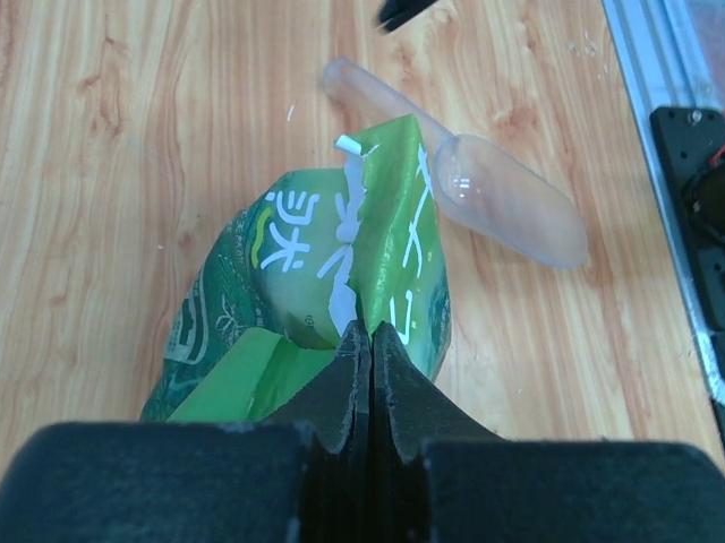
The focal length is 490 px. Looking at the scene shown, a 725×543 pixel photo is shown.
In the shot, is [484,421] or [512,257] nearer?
[484,421]

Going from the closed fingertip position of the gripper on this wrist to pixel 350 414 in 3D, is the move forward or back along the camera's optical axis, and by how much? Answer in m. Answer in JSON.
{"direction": "back", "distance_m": 0.068}

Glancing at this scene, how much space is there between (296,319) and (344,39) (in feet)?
1.036

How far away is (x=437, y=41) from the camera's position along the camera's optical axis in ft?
1.370

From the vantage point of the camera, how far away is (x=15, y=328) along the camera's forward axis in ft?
0.978

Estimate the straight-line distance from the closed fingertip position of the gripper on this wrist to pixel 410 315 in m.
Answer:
0.017

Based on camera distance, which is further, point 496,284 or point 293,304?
point 496,284

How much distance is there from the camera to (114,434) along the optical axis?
3.3 centimetres

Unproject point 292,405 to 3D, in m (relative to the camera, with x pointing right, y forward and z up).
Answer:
(-0.012, 0.085, -0.023)

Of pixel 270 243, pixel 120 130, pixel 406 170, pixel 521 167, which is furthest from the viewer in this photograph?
pixel 521 167

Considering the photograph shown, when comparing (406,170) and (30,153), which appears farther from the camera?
(30,153)

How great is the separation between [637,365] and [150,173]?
374 mm

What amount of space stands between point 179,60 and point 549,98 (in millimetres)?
303

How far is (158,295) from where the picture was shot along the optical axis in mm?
317

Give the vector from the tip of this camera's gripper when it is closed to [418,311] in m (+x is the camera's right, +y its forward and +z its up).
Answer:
(0.016, 0.016, 0.005)

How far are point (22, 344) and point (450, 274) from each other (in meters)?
0.276

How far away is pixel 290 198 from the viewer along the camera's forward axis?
182 mm

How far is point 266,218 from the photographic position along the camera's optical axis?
18.6 cm

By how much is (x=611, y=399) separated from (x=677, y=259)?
13.5 centimetres

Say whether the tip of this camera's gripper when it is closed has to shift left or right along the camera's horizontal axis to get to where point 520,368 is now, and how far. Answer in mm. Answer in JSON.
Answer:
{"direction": "right", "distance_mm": 107}

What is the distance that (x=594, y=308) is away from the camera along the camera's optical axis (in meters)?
0.360

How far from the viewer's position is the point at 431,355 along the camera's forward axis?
0.581ft

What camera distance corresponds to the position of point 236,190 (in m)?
0.347

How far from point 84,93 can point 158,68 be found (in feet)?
0.178

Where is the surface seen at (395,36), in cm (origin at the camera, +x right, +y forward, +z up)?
(2.8, 41.2, 19.8)

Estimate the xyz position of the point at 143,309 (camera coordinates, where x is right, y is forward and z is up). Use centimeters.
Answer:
(-13.8, 31.3, -2.4)

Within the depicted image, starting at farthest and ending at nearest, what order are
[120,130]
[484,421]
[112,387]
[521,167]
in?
[521,167] > [120,130] > [484,421] > [112,387]
